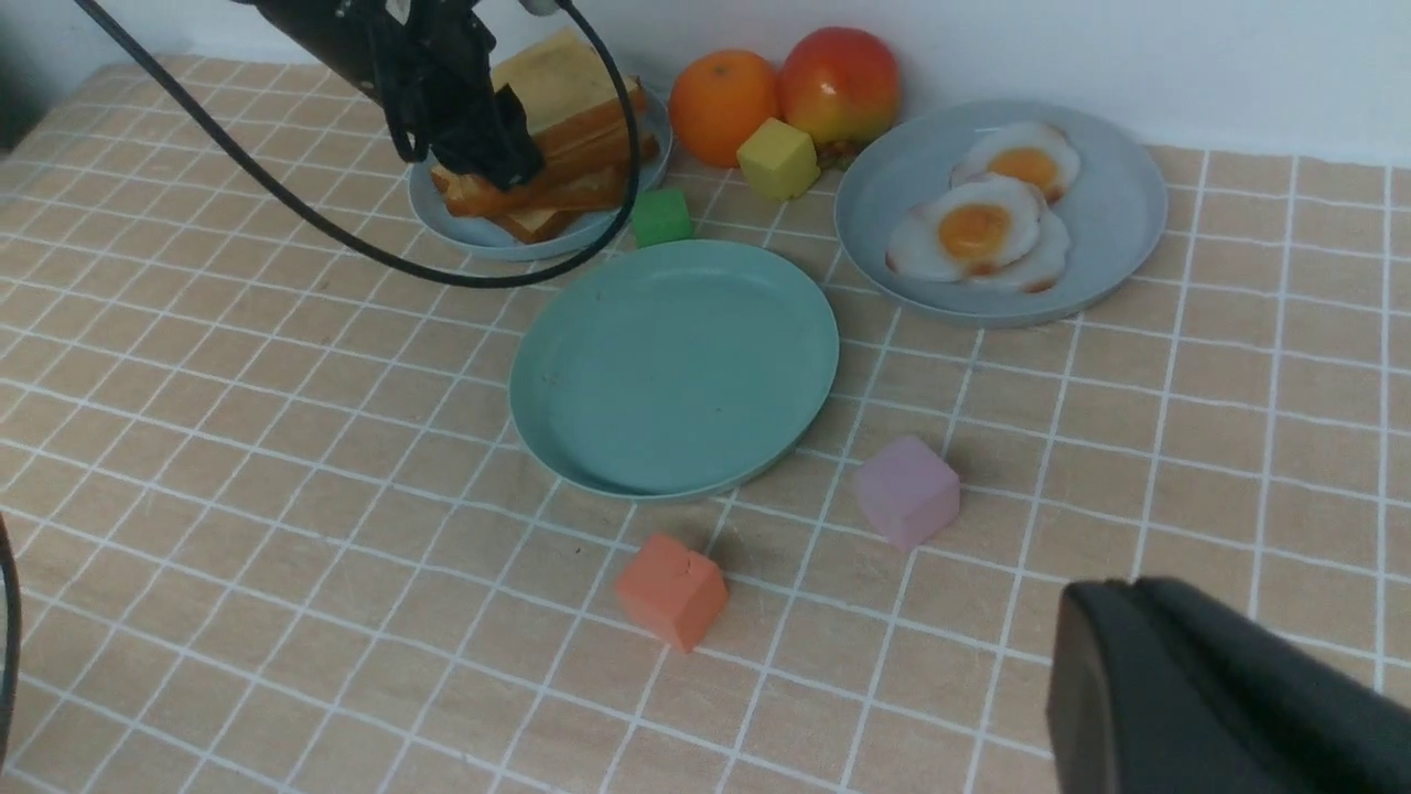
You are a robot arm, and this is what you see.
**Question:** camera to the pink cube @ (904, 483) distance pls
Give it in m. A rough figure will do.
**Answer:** Approx. 0.46 m

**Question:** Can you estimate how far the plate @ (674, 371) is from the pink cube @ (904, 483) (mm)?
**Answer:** Approx. 166 mm

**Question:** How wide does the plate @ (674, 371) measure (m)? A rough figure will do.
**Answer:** Approx. 0.18 m

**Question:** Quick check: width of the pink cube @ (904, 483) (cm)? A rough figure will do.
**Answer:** Approx. 5 cm

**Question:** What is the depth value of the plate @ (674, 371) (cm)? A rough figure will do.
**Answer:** Approx. 57 cm

